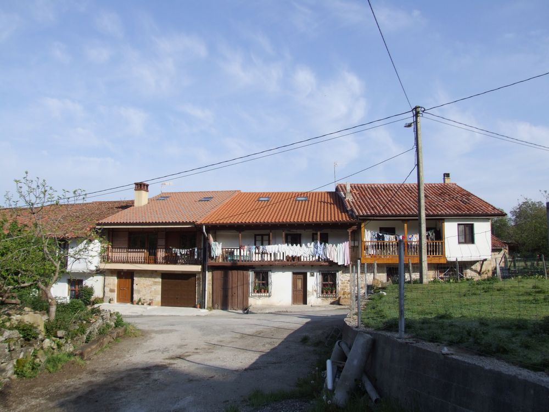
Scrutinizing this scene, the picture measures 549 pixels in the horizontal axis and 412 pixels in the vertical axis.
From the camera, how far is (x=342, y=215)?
77.9 ft

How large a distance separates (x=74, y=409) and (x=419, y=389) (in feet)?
19.7

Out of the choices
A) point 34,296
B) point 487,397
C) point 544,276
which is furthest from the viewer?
point 544,276

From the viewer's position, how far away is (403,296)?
6.98m

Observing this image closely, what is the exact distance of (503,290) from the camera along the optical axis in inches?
498

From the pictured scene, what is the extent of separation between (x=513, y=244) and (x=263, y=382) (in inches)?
1195

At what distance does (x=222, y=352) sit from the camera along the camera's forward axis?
1141 cm

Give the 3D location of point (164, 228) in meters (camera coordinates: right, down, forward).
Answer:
(-6.29, 1.31, 25.08)

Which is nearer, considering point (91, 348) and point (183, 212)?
point (91, 348)

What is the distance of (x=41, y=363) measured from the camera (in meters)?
9.73

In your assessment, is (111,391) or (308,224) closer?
(111,391)

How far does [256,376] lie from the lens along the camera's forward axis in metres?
9.30

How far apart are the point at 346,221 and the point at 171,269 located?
391 inches

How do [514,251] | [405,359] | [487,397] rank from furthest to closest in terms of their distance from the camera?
[514,251] > [405,359] > [487,397]

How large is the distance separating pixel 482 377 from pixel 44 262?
11.0 metres

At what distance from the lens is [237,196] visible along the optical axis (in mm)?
29891

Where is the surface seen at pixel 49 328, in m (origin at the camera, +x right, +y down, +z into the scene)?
(-5.62, 3.06, 10.88)

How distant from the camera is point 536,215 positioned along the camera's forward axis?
35.3 meters

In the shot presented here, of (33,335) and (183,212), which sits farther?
(183,212)

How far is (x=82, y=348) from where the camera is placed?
11039 millimetres

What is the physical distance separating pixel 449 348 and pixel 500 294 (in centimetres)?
701

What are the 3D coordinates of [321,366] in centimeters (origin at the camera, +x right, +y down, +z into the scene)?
(99, 339, 924)

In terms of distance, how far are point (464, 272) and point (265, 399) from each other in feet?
61.4
